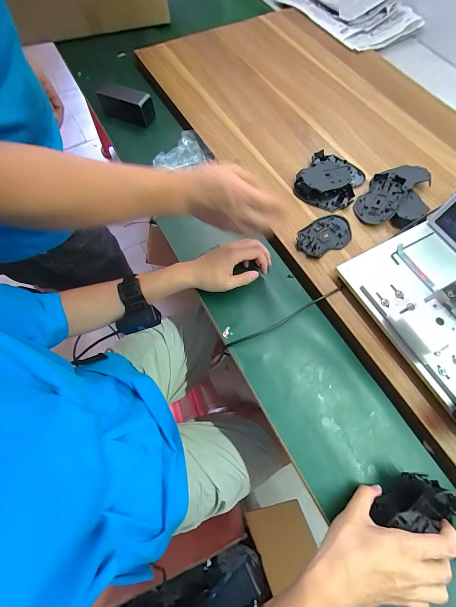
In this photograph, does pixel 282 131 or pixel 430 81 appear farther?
pixel 430 81

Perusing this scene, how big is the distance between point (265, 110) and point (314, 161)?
0.221 m

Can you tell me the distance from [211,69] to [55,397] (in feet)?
2.751

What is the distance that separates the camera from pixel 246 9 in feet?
3.097

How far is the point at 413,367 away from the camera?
40.4 cm

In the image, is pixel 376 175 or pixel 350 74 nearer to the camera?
pixel 376 175

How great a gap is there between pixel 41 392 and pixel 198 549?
2.081ft

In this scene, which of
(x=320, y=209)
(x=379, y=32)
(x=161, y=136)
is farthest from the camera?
(x=379, y=32)

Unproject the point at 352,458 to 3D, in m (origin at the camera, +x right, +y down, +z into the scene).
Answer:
(0.180, 0.225, 0.387)

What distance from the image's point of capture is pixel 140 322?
0.449 m

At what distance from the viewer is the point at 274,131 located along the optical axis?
64.9 centimetres

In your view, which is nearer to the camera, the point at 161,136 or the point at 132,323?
the point at 132,323

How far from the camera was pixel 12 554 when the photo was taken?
215mm

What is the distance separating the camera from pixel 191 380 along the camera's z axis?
661 mm

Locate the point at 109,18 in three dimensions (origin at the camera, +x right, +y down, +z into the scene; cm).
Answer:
(-37.1, -89.2, 83.7)

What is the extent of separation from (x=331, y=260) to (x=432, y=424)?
0.957ft

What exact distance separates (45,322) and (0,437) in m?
0.185

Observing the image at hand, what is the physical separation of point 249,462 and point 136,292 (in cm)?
39.1

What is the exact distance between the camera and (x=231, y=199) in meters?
0.354

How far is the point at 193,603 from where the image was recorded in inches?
28.22

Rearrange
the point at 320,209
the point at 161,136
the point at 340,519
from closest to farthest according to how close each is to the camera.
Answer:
the point at 340,519, the point at 320,209, the point at 161,136

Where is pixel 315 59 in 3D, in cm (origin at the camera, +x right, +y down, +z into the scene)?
(22.5, -62.9, 68.9)

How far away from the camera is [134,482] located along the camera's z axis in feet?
1.469
